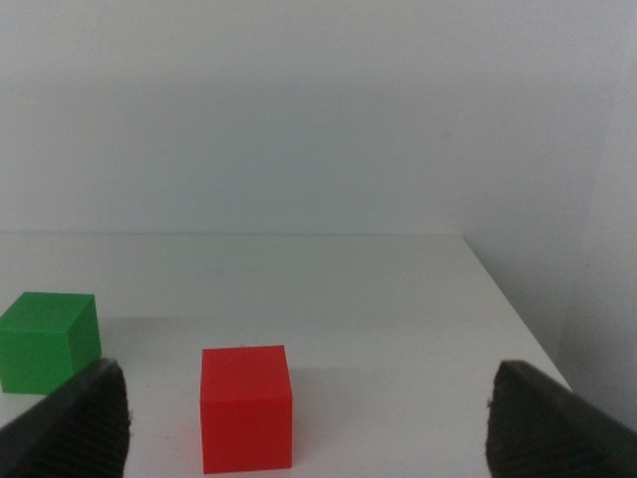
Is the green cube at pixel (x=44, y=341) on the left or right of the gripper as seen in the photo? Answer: Left
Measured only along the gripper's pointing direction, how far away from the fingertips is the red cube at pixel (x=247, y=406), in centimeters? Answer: About 16.4 centimeters
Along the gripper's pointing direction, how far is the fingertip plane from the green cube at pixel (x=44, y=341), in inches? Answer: About 9.2 inches
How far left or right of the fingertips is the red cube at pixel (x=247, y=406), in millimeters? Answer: 22 millimeters left
